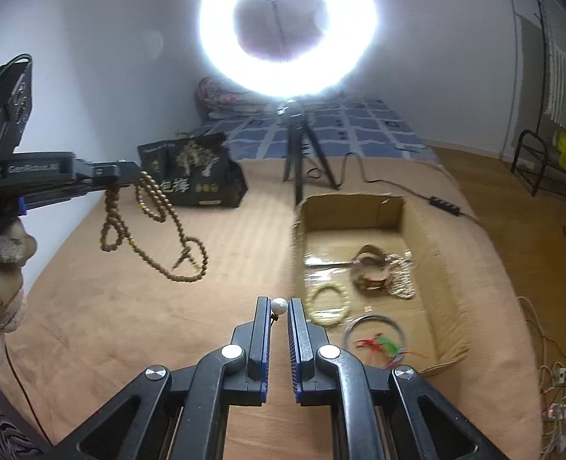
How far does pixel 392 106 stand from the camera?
137.7cm

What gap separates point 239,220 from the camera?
0.44 metres

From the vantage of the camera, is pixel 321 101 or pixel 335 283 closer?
pixel 335 283

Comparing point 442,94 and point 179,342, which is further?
point 442,94

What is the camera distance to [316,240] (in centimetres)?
36.4

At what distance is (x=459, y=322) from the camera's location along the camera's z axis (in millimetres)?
183

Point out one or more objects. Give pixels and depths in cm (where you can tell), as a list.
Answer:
- bed (153,321): 28.2 cm
- white pearl (279,305): 11.8 cm
- wooden bead necklace (180,233)
- cardboard box (428,266): 26.5 cm

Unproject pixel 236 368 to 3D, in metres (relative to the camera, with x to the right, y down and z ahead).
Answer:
(-0.015, 0.046, 0.070)

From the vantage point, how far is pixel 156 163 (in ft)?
1.51

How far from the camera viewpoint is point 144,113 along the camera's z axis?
73.5 cm

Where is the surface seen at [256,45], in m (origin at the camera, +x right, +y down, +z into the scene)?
(-0.039, -0.299, 0.312)

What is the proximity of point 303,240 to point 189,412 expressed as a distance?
306 millimetres

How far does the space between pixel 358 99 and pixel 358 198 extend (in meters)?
1.27

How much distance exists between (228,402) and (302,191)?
39.4 centimetres

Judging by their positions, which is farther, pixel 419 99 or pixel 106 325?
pixel 419 99

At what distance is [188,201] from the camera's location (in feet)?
1.58

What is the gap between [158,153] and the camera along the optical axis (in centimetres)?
44.7

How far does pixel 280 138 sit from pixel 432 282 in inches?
26.77
